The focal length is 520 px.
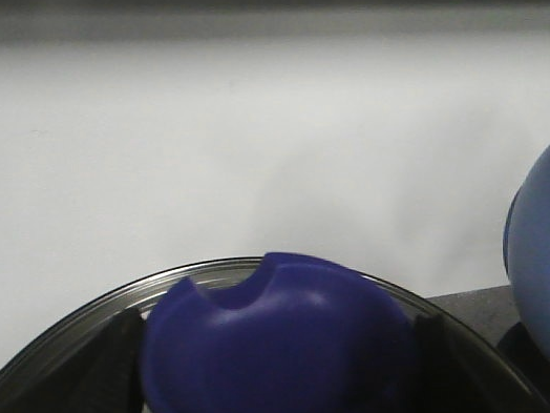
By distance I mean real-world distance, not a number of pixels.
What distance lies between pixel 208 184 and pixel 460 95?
0.212m

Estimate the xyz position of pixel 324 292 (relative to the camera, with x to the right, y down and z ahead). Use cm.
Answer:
(1.2, 2.1, 12.9)

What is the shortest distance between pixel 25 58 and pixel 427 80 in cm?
28.2

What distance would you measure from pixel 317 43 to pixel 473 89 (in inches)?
5.54

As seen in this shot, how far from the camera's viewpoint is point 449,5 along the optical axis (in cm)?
37.6

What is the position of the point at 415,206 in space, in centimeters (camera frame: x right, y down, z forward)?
(12.4, 0.0, 45.7)

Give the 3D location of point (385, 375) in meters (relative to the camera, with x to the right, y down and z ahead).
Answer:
(0.025, 0.038, 0.116)

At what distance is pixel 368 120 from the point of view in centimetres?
40.3

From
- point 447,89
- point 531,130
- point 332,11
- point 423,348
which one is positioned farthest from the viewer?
point 531,130

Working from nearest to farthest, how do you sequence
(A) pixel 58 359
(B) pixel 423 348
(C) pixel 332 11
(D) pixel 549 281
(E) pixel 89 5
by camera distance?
(B) pixel 423 348, (A) pixel 58 359, (D) pixel 549 281, (E) pixel 89 5, (C) pixel 332 11

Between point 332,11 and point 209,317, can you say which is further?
point 332,11

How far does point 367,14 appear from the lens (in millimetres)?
362

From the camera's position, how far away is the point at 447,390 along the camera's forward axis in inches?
3.75

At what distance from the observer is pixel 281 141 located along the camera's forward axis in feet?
1.289

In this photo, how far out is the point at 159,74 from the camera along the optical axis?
0.344 m

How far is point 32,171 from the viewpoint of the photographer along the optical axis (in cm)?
35.6

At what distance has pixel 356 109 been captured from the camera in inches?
15.59

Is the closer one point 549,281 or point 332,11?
point 549,281

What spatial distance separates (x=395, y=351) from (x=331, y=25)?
28.9 centimetres

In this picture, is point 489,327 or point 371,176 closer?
point 371,176

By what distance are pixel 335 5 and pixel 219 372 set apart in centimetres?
30.0

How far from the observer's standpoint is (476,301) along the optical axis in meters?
0.518
